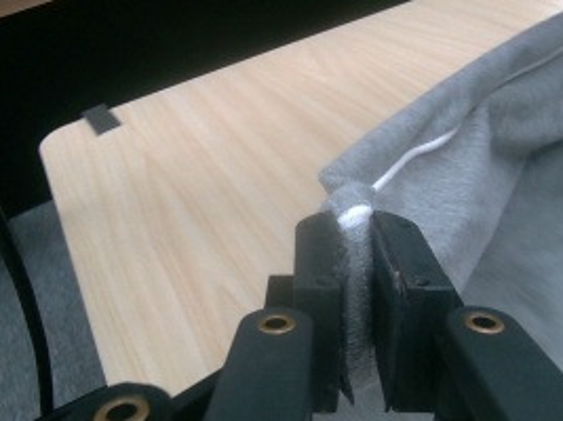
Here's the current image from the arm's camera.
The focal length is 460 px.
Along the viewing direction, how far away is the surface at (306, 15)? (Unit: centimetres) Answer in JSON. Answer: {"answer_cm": 98.4}
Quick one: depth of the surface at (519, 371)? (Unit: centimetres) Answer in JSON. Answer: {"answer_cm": 5.9}
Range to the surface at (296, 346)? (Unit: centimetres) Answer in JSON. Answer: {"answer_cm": 6.7}
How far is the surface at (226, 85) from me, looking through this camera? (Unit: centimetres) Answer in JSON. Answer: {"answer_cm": 40.5}
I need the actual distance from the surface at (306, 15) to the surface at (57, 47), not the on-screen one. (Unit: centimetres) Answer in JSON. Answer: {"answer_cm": 49.8}
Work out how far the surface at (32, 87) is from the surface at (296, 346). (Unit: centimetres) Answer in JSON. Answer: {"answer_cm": 102.4}
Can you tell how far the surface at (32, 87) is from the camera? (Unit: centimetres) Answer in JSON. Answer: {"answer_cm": 92.8}
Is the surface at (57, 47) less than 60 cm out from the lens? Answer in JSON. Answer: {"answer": false}
